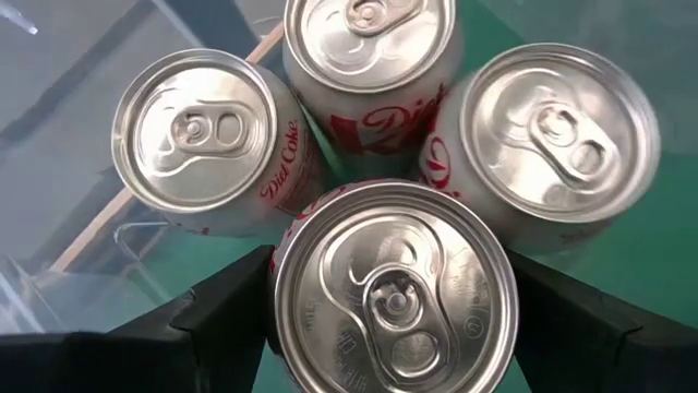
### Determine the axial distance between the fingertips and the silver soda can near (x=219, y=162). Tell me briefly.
6 mm along the approach axis.

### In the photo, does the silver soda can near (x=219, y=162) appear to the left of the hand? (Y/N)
Y.

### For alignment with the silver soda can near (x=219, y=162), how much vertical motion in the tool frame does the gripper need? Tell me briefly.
Go 30 mm up.

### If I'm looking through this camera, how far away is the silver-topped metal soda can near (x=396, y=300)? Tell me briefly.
79 mm.

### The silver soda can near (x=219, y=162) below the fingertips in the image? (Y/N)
N.

